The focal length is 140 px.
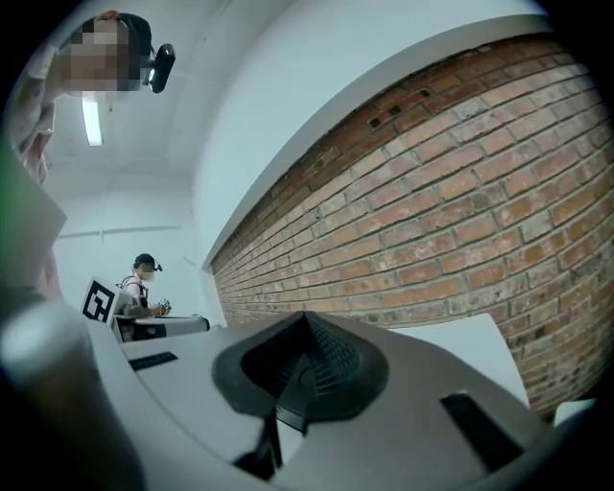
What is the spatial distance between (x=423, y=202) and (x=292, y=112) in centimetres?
50.0

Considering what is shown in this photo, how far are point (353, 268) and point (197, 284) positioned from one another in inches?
84.96

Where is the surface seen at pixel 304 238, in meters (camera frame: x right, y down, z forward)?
(-0.014, -0.017, 0.599)

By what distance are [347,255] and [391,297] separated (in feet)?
0.627

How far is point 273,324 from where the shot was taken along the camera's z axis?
86 millimetres

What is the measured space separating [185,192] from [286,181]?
2497 mm

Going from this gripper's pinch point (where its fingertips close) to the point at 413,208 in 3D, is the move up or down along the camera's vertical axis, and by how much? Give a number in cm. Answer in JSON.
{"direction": "up", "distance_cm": 14.3}

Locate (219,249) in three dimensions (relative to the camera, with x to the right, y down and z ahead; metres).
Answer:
(-0.893, 0.074, 1.325)

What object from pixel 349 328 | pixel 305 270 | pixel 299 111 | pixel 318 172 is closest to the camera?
pixel 349 328

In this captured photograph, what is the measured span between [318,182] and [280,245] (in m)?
0.350

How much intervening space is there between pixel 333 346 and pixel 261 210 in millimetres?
825

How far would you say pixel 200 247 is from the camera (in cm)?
155.8

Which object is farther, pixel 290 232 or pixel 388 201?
pixel 290 232

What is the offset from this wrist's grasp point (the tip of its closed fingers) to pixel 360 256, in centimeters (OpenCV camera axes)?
(17.2, -0.8, 33.7)

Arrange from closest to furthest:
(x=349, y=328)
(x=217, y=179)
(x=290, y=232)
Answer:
1. (x=349, y=328)
2. (x=290, y=232)
3. (x=217, y=179)

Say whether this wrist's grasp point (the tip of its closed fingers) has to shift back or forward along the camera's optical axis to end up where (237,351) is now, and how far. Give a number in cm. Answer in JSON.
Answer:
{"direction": "back", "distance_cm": 5.1}

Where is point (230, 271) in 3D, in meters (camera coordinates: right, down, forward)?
(-0.730, 0.278, 1.261)

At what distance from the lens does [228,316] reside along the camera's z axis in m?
1.554

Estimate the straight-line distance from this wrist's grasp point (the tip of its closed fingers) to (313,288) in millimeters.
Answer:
499

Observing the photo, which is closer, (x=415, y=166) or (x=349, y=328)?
(x=349, y=328)

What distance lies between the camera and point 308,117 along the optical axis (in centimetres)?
35.6

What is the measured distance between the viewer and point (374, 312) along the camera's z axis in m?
0.416

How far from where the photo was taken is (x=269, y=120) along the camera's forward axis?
0.485 metres

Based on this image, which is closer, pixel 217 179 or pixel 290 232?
pixel 290 232

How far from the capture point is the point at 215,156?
3.331ft

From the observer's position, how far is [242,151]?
649mm

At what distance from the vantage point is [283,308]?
2.433 feet
